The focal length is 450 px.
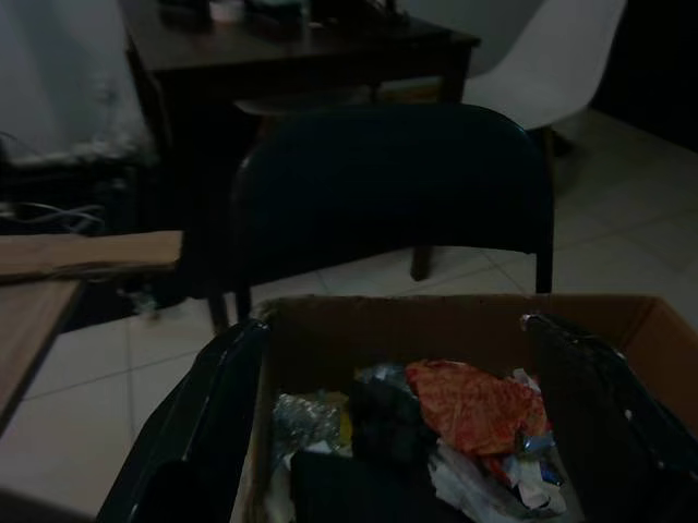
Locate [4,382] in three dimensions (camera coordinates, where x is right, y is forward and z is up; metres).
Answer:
(-0.185, 0.235, -0.064)

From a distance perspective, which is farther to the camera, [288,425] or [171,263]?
[288,425]

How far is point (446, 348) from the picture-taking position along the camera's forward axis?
0.55 m

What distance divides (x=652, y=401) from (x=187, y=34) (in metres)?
1.06

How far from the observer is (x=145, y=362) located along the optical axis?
109.6 centimetres

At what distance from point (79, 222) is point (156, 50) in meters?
0.87

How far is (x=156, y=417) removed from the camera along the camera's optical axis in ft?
0.24

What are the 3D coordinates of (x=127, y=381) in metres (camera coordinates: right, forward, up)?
(-0.541, 1.049, -0.283)

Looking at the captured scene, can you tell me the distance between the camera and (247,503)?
33.4cm

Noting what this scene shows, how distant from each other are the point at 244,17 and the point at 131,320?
0.82m

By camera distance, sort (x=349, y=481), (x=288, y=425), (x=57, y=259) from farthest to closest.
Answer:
(x=288, y=425) > (x=349, y=481) > (x=57, y=259)

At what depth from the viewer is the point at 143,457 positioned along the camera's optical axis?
0.07 metres

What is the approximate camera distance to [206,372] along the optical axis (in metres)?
0.08

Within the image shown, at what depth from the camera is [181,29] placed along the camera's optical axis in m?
0.95

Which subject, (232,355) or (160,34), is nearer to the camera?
(232,355)

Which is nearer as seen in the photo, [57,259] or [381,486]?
[57,259]

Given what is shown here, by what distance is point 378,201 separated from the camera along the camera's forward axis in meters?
0.56

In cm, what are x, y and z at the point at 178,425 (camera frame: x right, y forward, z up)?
(-2.8, 7.0, -2.6)

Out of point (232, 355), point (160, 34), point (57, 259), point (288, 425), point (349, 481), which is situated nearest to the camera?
point (232, 355)

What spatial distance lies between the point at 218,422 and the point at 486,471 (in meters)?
0.43

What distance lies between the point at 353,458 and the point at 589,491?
42.3 centimetres

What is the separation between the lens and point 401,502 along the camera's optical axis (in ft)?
1.38

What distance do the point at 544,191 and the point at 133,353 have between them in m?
1.01
